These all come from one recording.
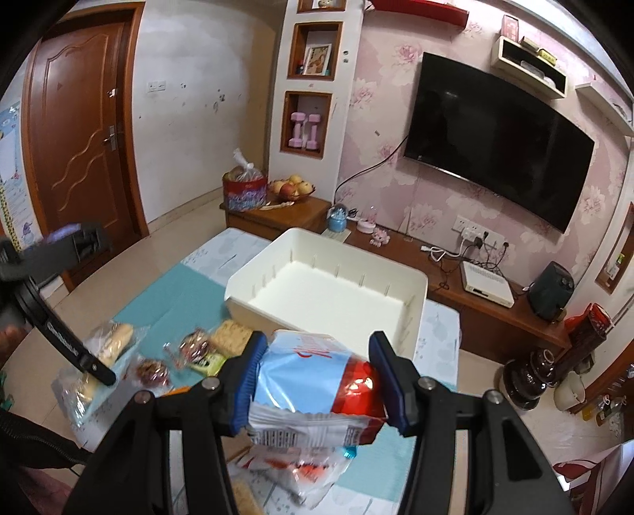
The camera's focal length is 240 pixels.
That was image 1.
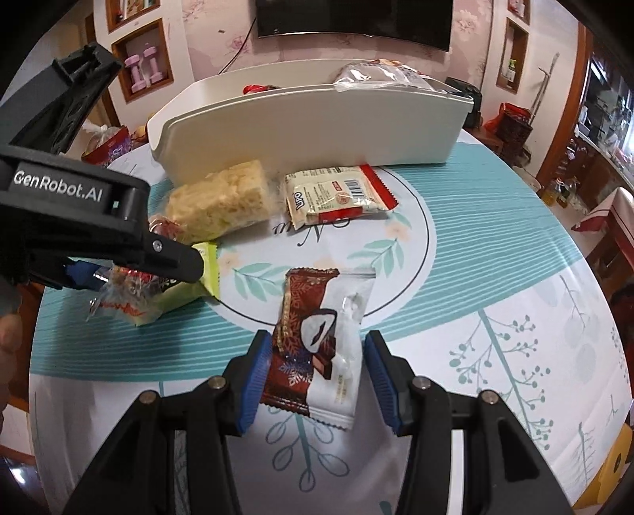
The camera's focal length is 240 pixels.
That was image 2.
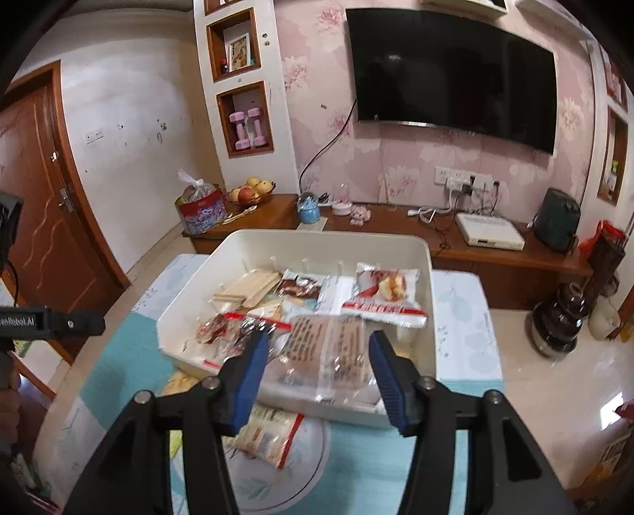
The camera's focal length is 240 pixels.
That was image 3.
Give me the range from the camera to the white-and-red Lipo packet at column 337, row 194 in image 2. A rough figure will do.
That's 7 in.
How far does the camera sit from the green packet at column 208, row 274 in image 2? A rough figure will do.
Approximately 6 in.
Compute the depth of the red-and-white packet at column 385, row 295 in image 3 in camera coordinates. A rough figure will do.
It's 10 in away.
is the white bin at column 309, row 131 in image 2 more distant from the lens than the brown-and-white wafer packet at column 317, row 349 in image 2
Yep.
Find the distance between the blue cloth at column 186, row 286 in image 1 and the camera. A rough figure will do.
Estimated at 19 in.
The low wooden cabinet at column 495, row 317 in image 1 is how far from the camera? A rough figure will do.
Roughly 38 in from the viewpoint.
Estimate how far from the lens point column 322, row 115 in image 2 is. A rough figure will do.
It's roughly 6 in from the lens.
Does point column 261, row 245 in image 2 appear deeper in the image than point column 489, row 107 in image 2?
Nope.
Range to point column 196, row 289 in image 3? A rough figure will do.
12 in.
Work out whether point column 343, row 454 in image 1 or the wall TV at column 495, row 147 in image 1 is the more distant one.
The wall TV at column 495, row 147 in image 1.
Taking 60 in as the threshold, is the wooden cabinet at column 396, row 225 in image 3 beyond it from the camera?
Nope.
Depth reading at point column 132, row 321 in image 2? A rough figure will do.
Close to 5 in.
